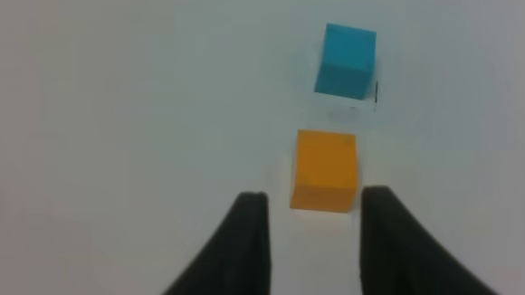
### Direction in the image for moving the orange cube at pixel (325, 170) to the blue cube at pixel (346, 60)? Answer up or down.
Up

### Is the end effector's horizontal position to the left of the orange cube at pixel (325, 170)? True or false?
True

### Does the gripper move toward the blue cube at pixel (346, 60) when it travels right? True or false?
True

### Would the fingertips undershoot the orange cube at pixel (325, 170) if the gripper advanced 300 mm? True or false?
False

